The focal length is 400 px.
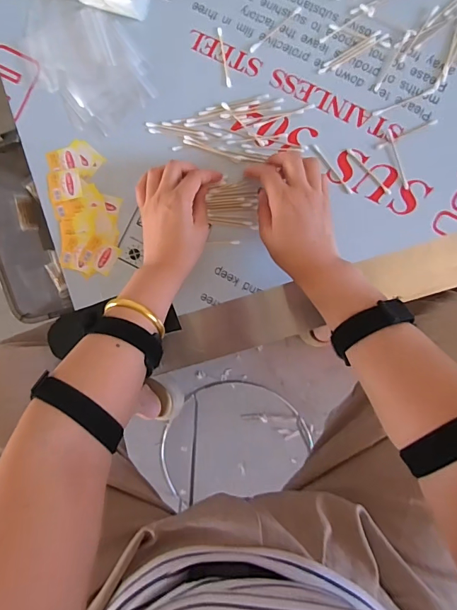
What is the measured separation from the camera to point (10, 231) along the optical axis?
84.1 cm

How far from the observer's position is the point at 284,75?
1.494 ft

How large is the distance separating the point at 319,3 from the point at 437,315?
15.35 inches

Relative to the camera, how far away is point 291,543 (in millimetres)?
420

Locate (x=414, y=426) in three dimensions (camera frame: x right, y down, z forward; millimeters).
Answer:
(139, 88, 349)

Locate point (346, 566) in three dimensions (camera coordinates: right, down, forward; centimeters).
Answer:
(10.1, 22.8, 41.8)

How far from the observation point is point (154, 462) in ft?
3.249

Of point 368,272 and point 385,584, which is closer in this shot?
point 385,584

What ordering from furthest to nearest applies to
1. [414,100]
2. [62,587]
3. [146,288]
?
[414,100] > [146,288] > [62,587]

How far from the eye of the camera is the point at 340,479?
0.496 m

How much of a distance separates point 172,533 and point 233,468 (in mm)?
615

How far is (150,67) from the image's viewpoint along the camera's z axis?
0.444 metres

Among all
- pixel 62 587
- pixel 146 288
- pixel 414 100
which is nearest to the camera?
pixel 62 587

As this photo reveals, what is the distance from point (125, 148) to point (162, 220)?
0.122 m

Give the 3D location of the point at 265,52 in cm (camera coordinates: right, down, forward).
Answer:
(4.4, -30.4, 44.9)

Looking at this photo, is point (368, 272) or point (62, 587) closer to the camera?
point (62, 587)

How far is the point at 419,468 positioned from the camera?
13.70 inches

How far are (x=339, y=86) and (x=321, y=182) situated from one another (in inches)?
5.20

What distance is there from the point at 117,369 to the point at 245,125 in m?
0.315

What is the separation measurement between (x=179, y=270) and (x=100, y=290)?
0.133m

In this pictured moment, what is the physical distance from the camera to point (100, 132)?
454 millimetres

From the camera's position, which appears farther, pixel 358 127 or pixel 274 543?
pixel 358 127

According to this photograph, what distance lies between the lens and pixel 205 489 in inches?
40.03
